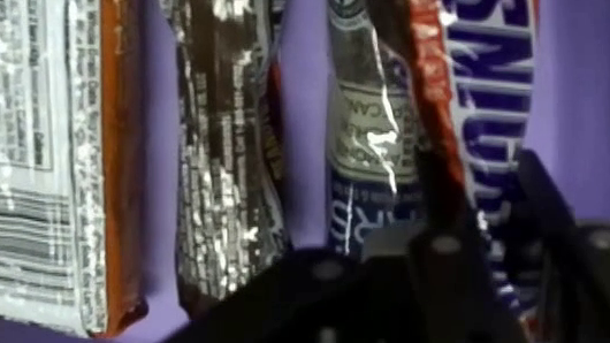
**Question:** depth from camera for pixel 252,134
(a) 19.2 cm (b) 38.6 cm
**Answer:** a

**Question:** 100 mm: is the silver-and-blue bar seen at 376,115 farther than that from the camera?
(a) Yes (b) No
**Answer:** a

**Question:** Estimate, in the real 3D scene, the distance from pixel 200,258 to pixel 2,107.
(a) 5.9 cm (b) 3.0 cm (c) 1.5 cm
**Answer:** a

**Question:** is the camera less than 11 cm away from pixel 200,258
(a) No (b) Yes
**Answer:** a

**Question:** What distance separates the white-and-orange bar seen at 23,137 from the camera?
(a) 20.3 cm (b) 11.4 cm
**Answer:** a

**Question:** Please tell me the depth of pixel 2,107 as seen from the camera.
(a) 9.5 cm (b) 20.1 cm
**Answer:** b

